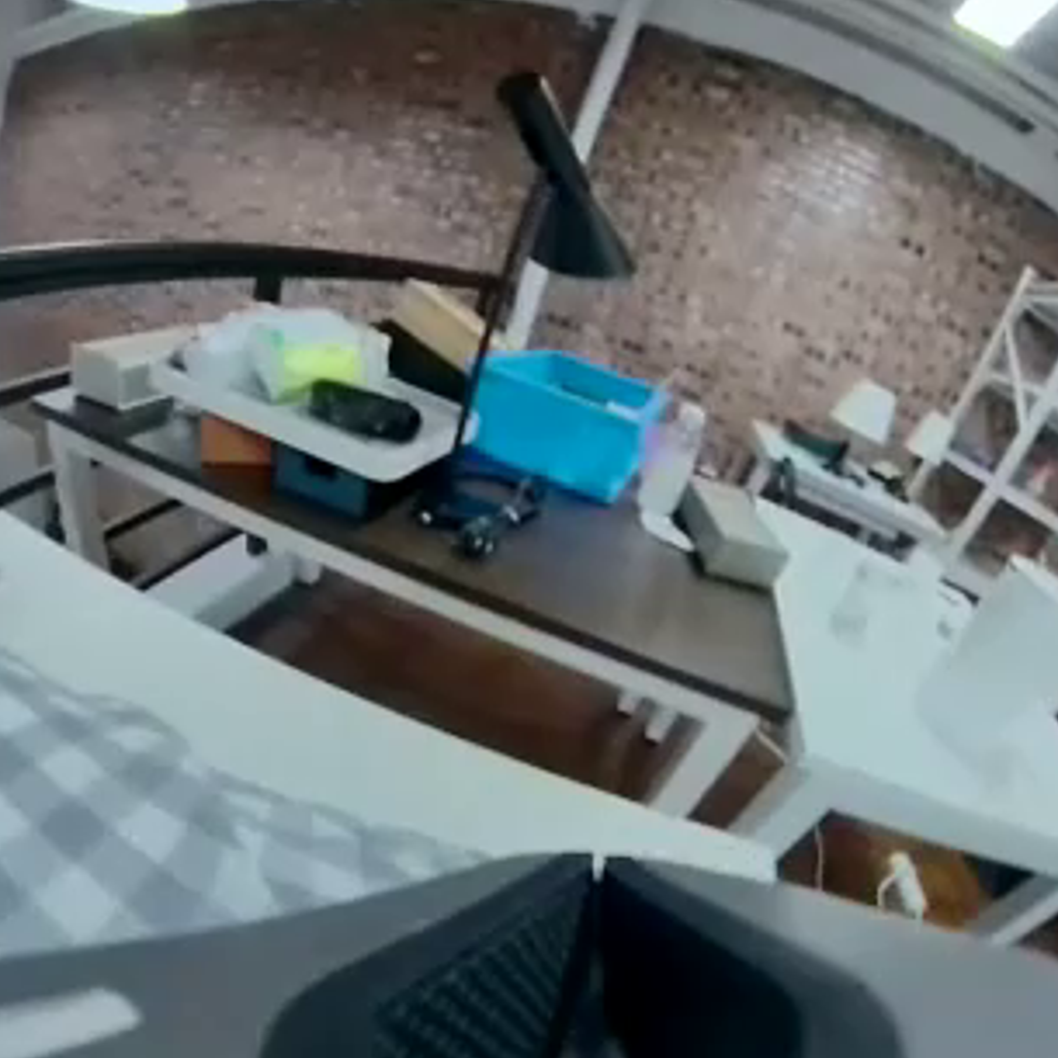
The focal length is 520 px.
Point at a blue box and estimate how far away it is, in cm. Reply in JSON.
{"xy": [563, 421], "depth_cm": 79.7}
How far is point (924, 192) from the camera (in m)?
1.787
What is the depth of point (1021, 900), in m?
0.605
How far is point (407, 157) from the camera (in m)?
2.135
